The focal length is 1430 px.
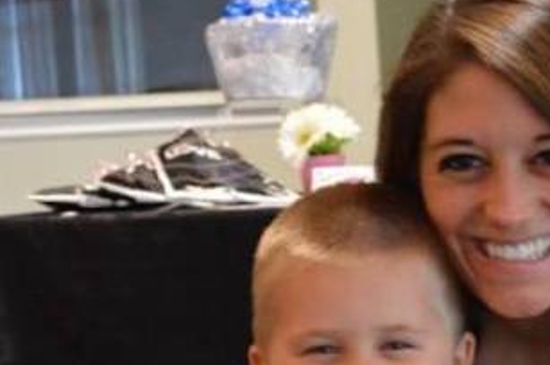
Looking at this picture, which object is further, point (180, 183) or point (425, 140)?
point (180, 183)

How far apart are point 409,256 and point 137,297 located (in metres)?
0.76

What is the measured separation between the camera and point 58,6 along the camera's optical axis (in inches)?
164

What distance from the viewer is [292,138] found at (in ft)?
6.78

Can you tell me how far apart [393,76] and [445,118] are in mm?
98

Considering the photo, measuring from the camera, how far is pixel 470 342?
109 cm

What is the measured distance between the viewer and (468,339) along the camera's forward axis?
1085 millimetres

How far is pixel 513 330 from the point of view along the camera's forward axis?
4.08 ft

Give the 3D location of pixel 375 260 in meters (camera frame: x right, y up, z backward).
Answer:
(0.07, -0.06, -1.05)

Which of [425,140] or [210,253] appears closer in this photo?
[425,140]

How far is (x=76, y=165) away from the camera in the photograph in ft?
12.4

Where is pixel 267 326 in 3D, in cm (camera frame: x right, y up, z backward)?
(-1, -11, -107)

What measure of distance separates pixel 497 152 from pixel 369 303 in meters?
0.15

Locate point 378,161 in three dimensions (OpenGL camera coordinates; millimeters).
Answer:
(87, 17, -1190)

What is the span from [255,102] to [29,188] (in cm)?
140

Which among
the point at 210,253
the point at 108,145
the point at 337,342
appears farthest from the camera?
the point at 108,145

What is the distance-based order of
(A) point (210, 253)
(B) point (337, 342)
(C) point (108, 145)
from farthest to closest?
(C) point (108, 145) > (A) point (210, 253) > (B) point (337, 342)

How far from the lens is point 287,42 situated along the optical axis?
2.39m

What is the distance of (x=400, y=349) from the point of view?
1.04m

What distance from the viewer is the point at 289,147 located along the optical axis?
2069 millimetres

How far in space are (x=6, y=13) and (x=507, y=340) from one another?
310 cm

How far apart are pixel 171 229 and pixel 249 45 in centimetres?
70

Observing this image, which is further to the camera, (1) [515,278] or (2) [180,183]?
(2) [180,183]
